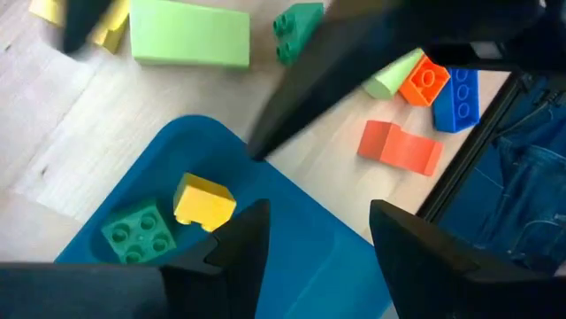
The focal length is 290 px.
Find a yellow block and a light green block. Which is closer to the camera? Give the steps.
Yellow block: pixel (203, 200), depth ≈ 16.8 cm
Light green block: pixel (183, 34), depth ≈ 14.6 cm
Compare the depths: 14.6 < 16.8
Closer: light green block
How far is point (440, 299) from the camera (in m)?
0.062
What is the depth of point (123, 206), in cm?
18.2
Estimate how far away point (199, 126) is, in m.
0.189
